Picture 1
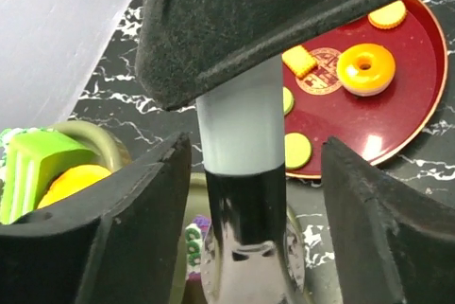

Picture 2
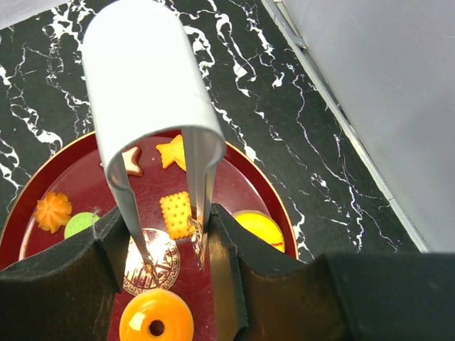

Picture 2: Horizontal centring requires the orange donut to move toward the right.
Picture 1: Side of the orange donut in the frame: right.
